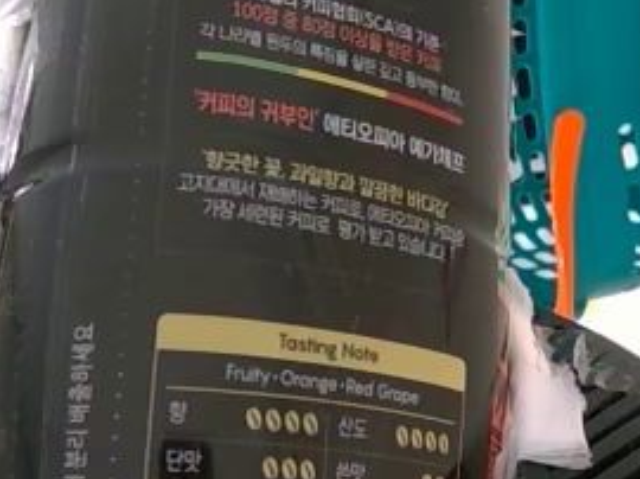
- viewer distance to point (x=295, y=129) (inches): 3.6
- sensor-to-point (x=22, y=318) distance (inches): 3.5
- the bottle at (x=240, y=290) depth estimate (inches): 3.4
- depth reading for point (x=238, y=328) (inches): 3.4
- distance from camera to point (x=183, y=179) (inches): 3.5
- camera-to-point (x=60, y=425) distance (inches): 3.3
